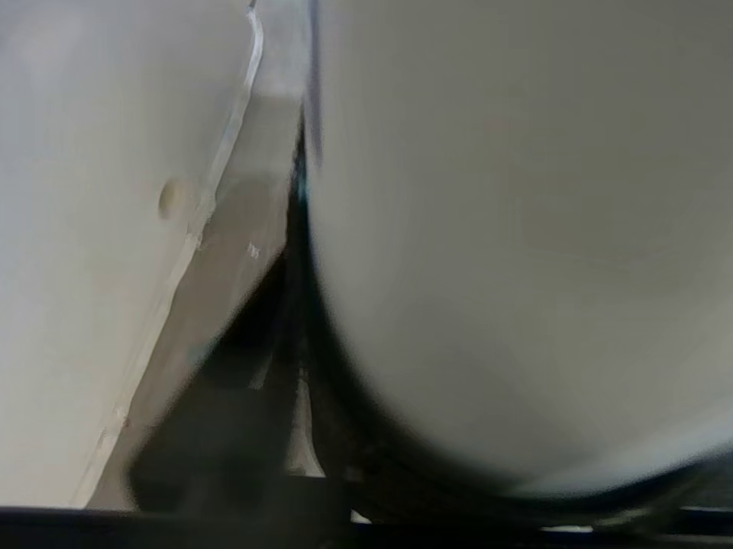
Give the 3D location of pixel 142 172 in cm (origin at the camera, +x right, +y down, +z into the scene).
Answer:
(-8.6, -3.9, 19.3)

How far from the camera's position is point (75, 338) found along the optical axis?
0.596 feet

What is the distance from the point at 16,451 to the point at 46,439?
0.01m

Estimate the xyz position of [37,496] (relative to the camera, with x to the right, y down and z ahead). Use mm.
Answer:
(-121, 82, 184)

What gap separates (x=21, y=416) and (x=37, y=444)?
16mm

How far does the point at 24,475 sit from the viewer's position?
0.571 feet

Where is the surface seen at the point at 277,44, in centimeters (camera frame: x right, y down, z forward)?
(-5.0, -13.0, 27.8)

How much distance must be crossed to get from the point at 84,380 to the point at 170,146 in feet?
0.32

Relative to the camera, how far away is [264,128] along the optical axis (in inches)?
10.34

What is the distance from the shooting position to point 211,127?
231mm

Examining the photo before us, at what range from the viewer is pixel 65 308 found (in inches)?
6.80

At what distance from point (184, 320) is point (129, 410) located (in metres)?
0.05

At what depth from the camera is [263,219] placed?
254 mm

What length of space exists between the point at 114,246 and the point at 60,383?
5.3cm

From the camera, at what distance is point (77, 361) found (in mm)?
186

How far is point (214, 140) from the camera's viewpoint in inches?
9.34

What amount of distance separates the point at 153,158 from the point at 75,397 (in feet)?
0.32

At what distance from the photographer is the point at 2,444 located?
6.34 inches
